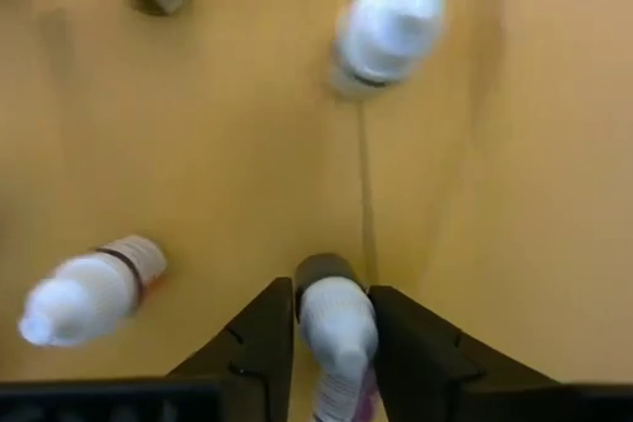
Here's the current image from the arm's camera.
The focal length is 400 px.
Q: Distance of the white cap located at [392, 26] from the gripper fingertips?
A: 68 millimetres
